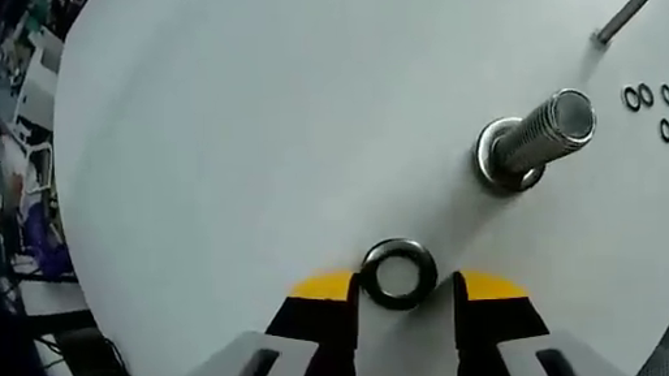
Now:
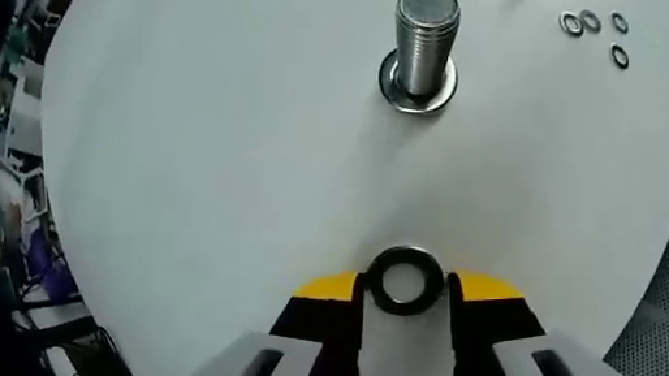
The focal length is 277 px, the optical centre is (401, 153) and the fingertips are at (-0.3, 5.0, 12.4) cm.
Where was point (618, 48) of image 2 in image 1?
[666, 122]
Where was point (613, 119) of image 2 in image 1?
[655, 189]
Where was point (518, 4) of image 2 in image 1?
[590, 74]
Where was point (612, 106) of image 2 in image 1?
[655, 177]
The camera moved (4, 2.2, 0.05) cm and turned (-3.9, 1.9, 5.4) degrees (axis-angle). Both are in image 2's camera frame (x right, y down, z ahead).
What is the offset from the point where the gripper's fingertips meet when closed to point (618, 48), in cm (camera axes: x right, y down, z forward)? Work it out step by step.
In image 1: (666, 122)
Lens distortion: too large to triangulate
Estimated depth ≈ 14.1 cm
Right of the camera ≈ 15.5 cm
Down from the camera ≈ -7.5 cm
Offset = (right, down, depth) − fingertips = (15.5, -7.5, 14.1) − (-0.3, 5.0, 12.4) = (15.8, -12.5, 1.7) cm
Would the fingertips close on that exact spot? no
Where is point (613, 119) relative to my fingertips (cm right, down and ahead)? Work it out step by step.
In image 1: (655, 189)
Lens distortion: too large to triangulate
Estimated depth ≈ 13.4 cm
Right of the camera ≈ 13.2 cm
Down from the camera ≈ -2.1 cm
Offset = (right, down, depth) − fingertips = (13.2, -2.1, 13.4) − (-0.3, 5.0, 12.4) = (13.5, -7.1, 1.0) cm
Would the fingertips close on that exact spot? no
